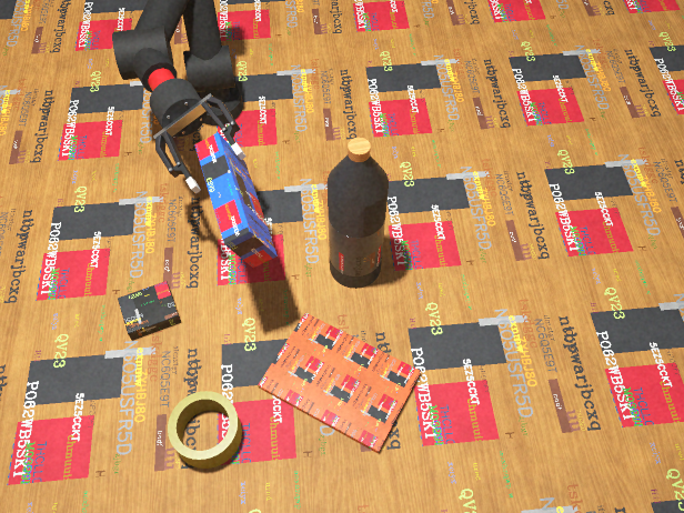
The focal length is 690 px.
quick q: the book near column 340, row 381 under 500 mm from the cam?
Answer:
no
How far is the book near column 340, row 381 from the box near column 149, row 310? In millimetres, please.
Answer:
329 mm
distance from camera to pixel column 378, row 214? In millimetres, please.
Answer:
993 mm
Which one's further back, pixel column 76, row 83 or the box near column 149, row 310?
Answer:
pixel column 76, row 83
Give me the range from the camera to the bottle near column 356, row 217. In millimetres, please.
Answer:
978 mm
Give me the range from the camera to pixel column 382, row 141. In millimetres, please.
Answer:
1326 mm
